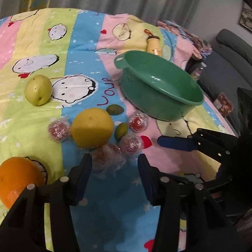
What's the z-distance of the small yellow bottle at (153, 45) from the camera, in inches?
17.8 in
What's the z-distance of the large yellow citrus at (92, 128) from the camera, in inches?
5.3 in
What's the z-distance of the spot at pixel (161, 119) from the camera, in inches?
9.0 in
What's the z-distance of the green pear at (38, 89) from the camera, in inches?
5.8 in
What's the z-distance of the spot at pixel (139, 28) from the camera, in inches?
17.2 in
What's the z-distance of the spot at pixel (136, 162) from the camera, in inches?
6.5 in
